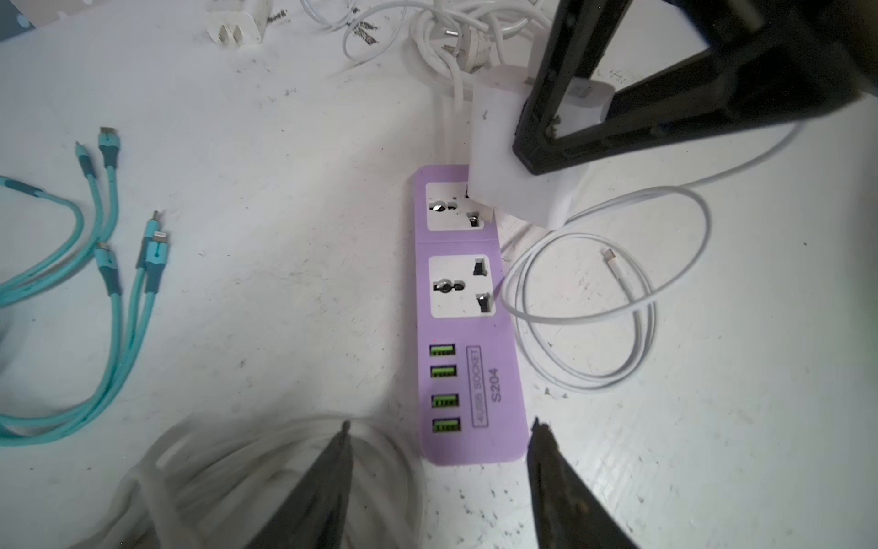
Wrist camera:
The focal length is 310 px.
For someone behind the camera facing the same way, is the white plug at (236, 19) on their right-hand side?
no
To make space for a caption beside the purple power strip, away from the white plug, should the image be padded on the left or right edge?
right
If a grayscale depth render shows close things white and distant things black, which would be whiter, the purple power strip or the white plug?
the purple power strip
